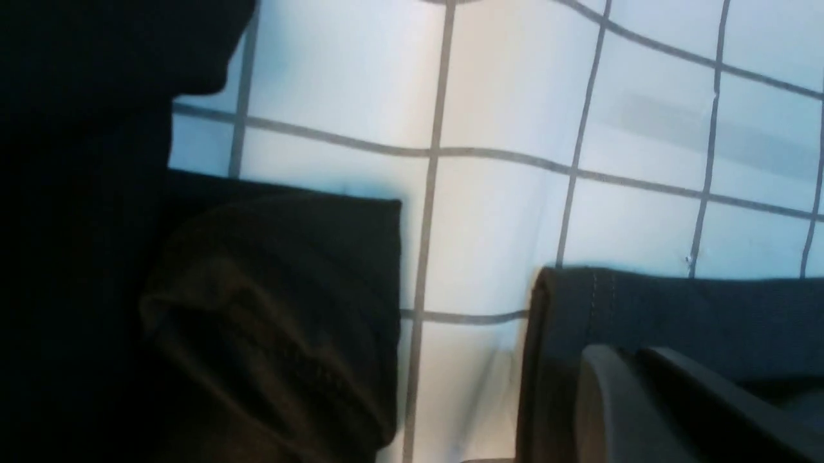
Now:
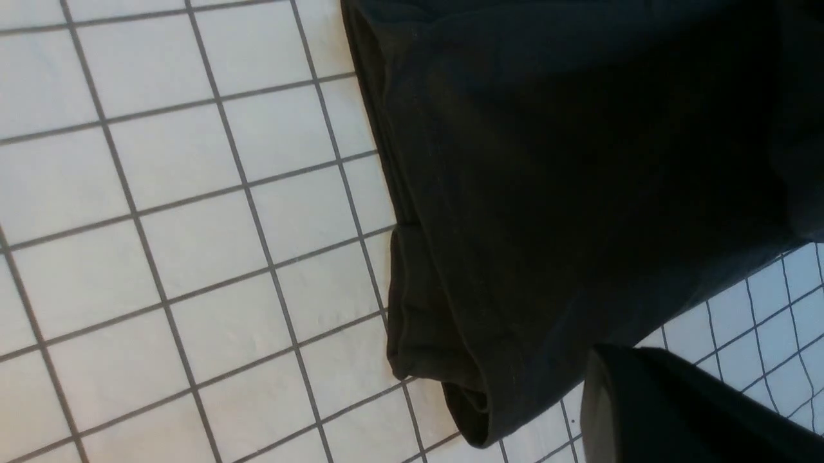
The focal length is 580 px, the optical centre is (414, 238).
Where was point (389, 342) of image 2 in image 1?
out of view
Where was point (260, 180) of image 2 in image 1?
out of view
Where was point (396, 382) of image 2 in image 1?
out of view
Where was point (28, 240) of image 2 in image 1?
out of view
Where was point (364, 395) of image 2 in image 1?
out of view
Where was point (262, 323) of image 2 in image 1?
out of view
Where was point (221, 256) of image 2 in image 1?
out of view
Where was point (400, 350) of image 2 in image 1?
out of view
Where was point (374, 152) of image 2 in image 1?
out of view
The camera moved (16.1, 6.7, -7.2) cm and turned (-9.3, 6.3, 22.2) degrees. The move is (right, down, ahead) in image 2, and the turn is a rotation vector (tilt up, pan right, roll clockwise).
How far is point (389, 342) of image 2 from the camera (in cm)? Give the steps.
In image 1: out of view, so can't triangulate
Depth ~ 29.5 cm
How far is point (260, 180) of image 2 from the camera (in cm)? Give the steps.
In image 1: out of view, so can't triangulate
Depth ~ 26.5 cm
